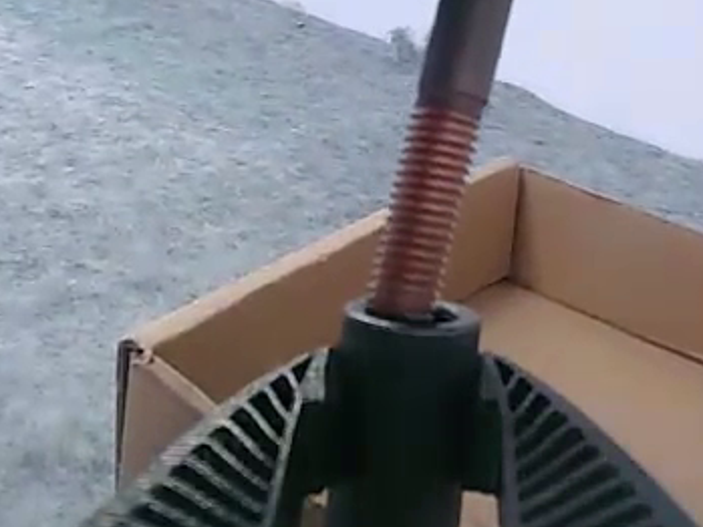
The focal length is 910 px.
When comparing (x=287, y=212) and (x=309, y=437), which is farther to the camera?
(x=287, y=212)

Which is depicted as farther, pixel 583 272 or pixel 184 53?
pixel 184 53

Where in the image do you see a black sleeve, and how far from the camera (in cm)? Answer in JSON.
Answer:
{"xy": [399, 447], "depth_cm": 11.3}

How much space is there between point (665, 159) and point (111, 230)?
254mm

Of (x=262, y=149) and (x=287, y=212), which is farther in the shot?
(x=262, y=149)

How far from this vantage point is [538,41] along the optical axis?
45.9 cm

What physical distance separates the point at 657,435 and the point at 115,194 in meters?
0.20

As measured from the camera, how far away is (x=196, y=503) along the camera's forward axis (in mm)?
95

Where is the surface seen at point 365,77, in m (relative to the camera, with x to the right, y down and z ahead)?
(0.007, -0.096, 0.466)

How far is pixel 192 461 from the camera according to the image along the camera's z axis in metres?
0.10

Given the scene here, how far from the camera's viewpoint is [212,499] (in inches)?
3.75

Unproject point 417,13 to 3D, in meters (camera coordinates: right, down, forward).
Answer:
(0.037, -0.142, 0.505)

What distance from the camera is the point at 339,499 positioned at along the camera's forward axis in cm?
11.9

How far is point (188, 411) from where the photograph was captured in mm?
160

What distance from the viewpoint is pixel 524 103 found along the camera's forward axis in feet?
1.50

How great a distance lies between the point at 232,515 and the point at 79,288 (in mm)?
186

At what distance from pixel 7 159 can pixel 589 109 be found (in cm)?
27.2

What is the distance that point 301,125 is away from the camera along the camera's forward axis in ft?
1.31
